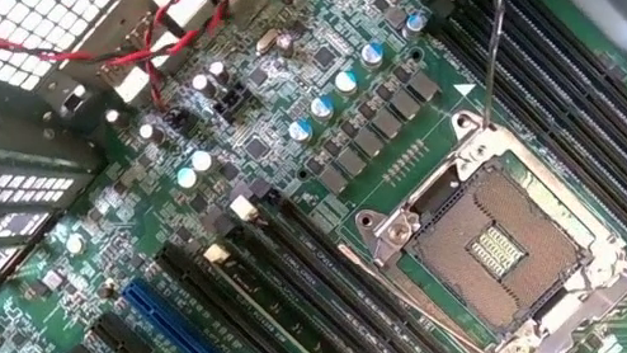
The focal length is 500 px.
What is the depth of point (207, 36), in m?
0.199
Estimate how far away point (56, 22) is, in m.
0.154
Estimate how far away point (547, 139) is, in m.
0.198
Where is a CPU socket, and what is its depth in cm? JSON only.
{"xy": [499, 250], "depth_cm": 20.7}
